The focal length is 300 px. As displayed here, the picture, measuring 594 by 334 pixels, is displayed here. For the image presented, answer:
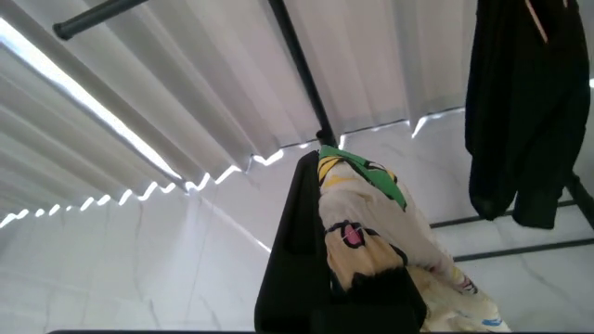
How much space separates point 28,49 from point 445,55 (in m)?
1.647

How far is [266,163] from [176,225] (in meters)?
0.608

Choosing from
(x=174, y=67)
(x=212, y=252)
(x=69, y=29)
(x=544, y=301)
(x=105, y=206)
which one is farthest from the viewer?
(x=105, y=206)

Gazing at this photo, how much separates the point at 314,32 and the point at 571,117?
2.777 ft

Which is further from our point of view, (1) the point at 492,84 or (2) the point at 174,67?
(2) the point at 174,67

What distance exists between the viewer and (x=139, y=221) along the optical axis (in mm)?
1798

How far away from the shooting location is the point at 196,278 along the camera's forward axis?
4.706 feet

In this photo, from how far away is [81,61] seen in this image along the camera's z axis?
1.185 metres

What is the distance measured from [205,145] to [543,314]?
1.522 meters

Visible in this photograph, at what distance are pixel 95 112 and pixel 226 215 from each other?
77.5 cm

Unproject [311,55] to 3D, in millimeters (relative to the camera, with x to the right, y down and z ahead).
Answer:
(71, -454, 1204)

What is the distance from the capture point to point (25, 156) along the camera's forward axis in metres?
1.635

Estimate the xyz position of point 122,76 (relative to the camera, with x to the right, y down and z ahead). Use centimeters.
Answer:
(-70.6, -38.2, 124.1)

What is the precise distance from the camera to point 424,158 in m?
1.372

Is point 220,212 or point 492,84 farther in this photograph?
point 220,212

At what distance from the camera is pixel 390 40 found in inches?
45.69

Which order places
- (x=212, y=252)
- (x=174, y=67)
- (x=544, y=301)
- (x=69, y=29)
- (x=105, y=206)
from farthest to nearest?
(x=105, y=206) > (x=212, y=252) > (x=174, y=67) > (x=544, y=301) > (x=69, y=29)

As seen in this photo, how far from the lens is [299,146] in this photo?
1662 mm

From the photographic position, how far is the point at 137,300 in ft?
4.873

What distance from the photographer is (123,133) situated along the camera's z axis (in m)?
1.448

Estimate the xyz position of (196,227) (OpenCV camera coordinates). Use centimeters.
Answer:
(-52.2, 31.8, 161.6)

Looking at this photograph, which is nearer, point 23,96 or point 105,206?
point 23,96

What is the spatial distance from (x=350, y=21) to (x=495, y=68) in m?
0.676
